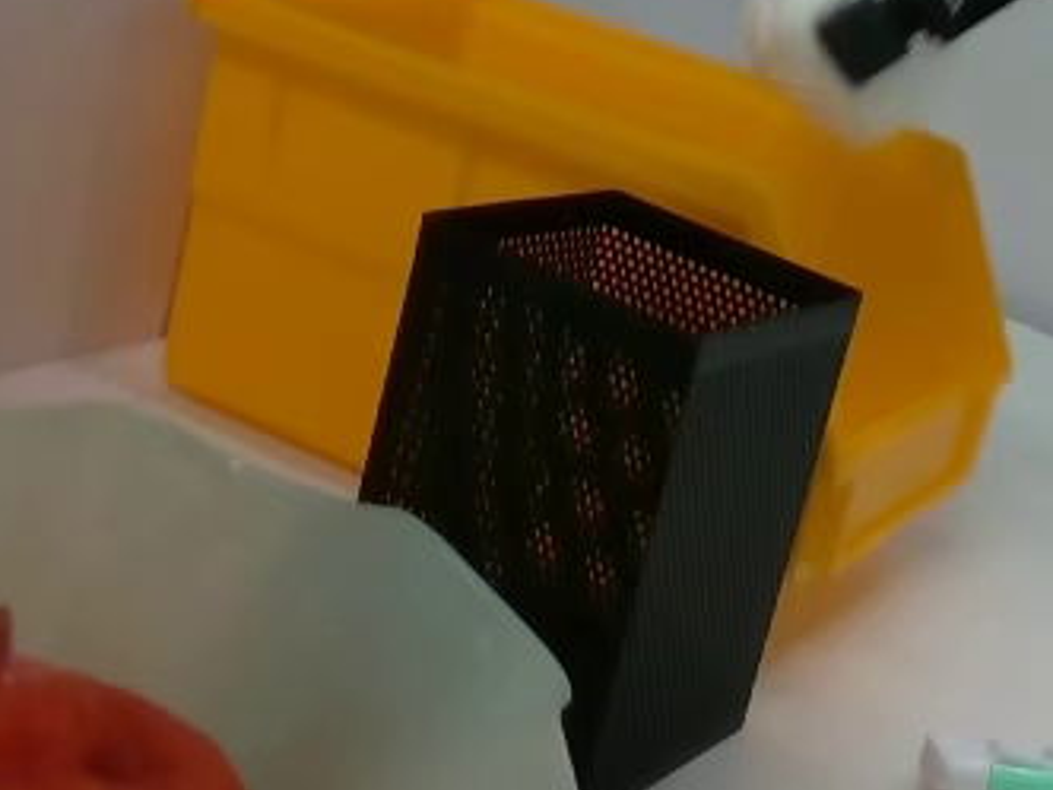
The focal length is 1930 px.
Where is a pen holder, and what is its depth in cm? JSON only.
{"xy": [613, 375], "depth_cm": 38.5}
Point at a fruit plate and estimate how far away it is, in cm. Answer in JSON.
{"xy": [379, 699], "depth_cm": 35.9}
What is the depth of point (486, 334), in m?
0.40
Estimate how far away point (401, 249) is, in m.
0.52
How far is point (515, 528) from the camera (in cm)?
39.5
